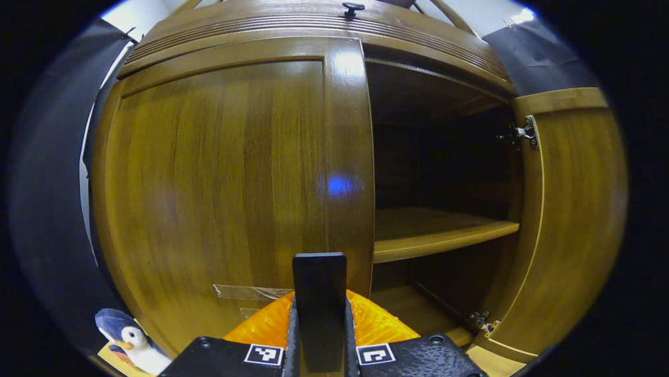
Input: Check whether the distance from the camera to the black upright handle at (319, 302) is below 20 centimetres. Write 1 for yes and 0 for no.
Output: 1
